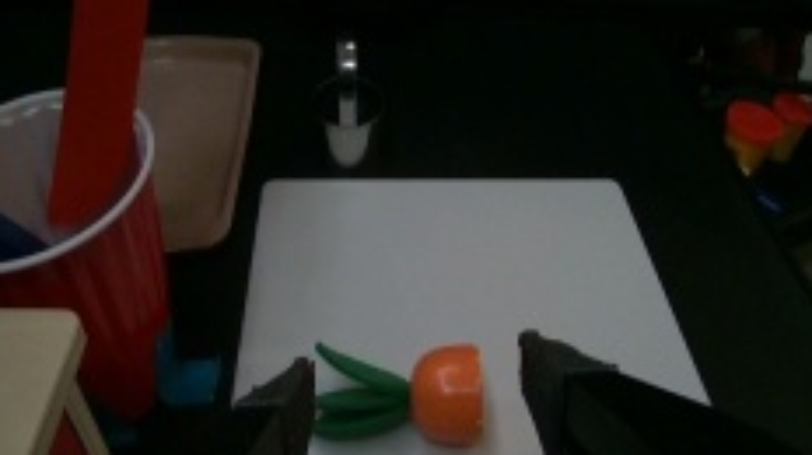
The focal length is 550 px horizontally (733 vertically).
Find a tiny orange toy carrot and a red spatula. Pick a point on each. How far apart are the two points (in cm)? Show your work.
Tiny orange toy carrot: at (446, 390), depth ≈ 27.5 cm
Red spatula: at (92, 159), depth ≈ 26.0 cm
Offset in the image plane ≈ 19.1 cm
Depth offset = 27.5 - 26.0 = 1.5 cm
Total distance = sqrt(offset in the image plane^2 + depth offset^2) = sqrt(19.1^2 + 1.5^2) = 19.2 cm
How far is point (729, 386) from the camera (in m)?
0.32
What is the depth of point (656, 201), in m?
0.42
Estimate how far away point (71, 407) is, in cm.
19.1
